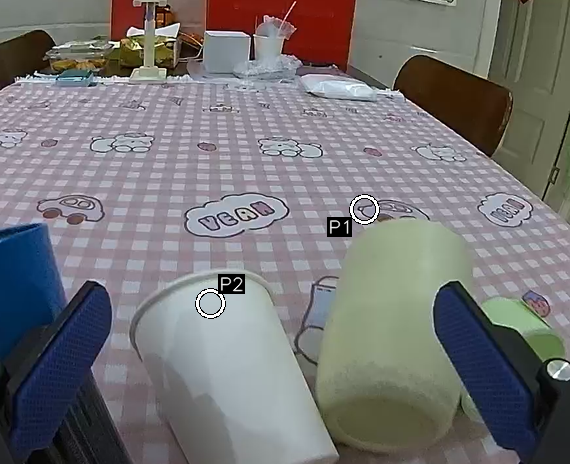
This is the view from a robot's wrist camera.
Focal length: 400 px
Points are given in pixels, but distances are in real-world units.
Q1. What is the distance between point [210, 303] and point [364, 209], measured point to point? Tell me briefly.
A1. The straight-line distance between point [210, 303] and point [364, 209] is 24.8 cm.

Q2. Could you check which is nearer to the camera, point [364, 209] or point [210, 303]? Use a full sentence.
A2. Between point [364, 209] and point [210, 303], the one closer to the camera is point [210, 303].

